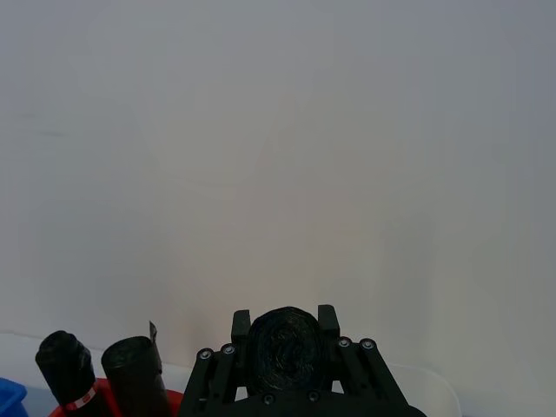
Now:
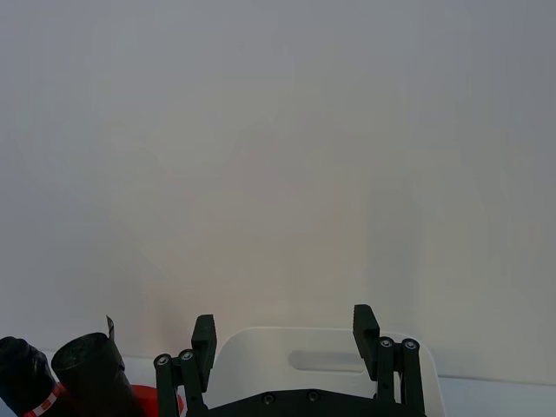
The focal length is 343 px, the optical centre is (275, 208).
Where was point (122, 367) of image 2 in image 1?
[160, 372]
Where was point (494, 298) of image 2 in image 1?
[525, 344]
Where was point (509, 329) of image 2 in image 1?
[539, 378]
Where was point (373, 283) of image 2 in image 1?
[404, 316]
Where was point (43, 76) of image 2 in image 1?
[119, 98]
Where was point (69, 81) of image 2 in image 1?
[142, 104]
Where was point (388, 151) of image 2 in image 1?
[432, 194]
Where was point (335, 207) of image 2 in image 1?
[375, 240]
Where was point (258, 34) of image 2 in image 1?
[321, 78]
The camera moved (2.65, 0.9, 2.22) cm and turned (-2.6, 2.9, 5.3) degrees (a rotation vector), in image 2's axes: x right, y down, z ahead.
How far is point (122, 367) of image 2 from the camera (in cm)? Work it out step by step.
Match in image 1: (160, 372)
Lens distortion: small
Corrected for the turn = (160, 372) rotated by (2.6, -2.9, -5.3) degrees = (158, 366)
Disparity in x = 158 − 122 = 36 px
Pixels from centre = 158 − 275 = -117 px
Depth = (focal length × move right − pixels from centre × move ahead) / disparity = (343 × 2.65 − (-117) × 2.22) / 36 = (908.95 − (-259.74)) / 36 = 1168.69 / 36 = 32.5 cm
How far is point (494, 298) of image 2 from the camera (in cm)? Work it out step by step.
Match in image 1: (525, 344)
Lens distortion: small
Corrected for the turn = (525, 344) rotated by (2.6, -2.9, -5.3) degrees = (506, 300)
Disparity in x = 506 − 494 = 12 px
Pixels from centre = 506 − 275 = 231 px
Depth = (focal length × move right − pixels from centre × move ahead) / disparity = (343 × 2.65 − 231 × 2.22) / 12 = (908.95 − 512.82) / 12 = 396.13 / 12 = 33.0 cm
